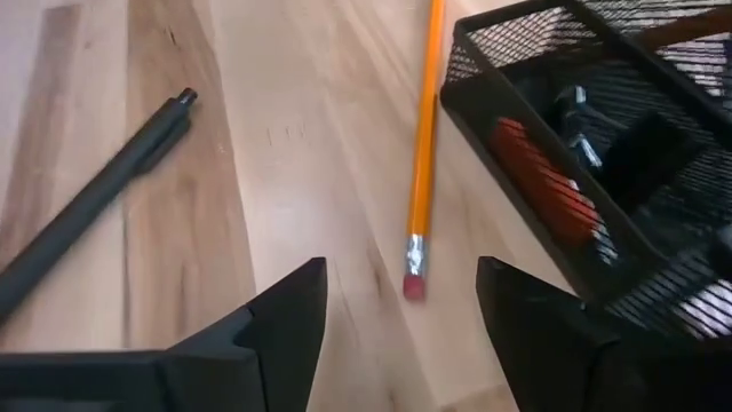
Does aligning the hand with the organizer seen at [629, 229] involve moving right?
yes
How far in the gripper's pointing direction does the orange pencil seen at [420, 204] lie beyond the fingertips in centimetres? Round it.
3 centimeters
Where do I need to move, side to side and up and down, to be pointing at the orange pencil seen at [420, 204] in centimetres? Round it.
1 centimeter right, 1 centimeter up
